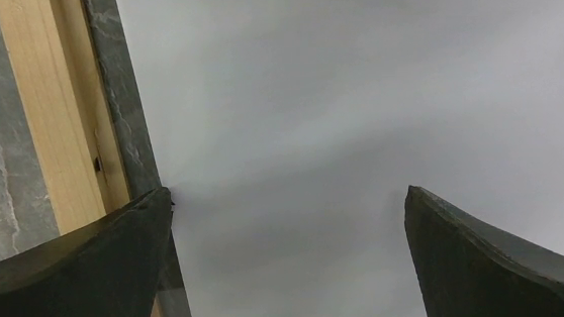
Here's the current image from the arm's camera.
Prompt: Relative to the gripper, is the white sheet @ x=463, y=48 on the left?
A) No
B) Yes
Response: A) No

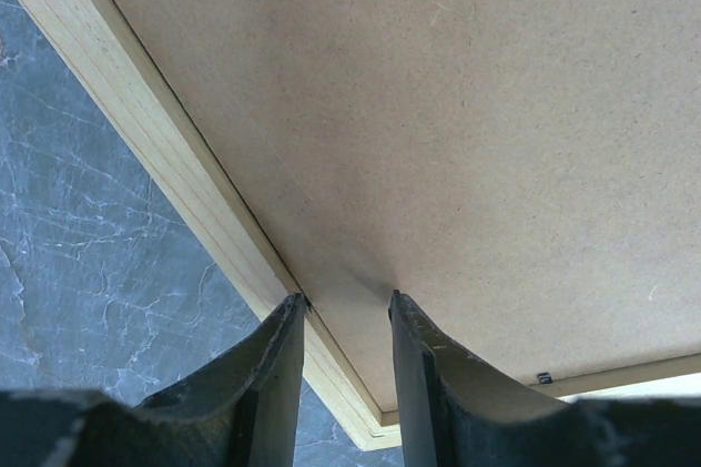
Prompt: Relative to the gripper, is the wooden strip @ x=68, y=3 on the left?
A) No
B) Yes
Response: B) Yes

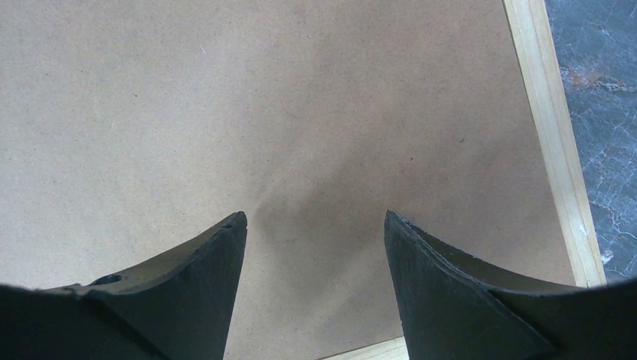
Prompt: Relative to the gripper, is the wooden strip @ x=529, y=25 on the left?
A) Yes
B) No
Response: B) No

